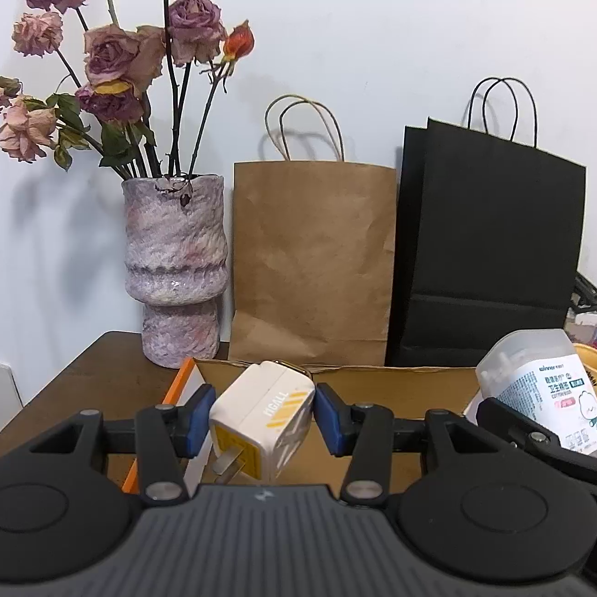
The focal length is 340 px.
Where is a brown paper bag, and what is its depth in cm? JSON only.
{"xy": [314, 227], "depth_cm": 40.1}
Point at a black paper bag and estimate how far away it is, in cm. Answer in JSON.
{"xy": [490, 212], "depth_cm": 32.0}
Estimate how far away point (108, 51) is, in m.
0.208
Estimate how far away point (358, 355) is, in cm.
42.1
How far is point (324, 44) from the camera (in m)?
0.362
